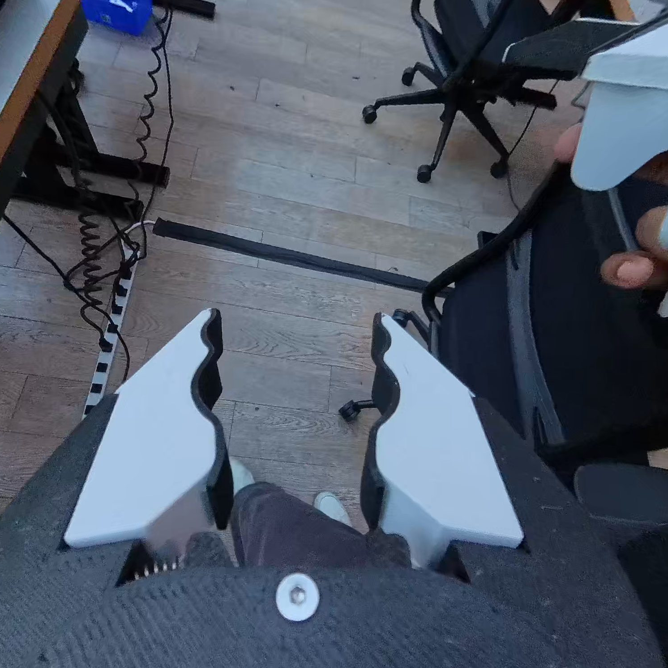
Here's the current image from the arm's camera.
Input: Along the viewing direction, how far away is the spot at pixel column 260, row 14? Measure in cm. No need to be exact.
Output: Depth: 184 centimetres.
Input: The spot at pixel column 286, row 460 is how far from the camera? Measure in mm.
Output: About 1075 millimetres from the camera.
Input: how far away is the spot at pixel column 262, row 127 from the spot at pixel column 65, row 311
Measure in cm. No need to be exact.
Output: 109 centimetres
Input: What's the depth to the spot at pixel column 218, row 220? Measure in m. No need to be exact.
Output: I'd estimate 1.33 metres.
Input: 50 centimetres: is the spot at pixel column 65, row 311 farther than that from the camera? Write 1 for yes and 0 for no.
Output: 1
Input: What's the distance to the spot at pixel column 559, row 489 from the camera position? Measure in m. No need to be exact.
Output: The spot at pixel column 559, row 489 sits about 0.07 metres away.
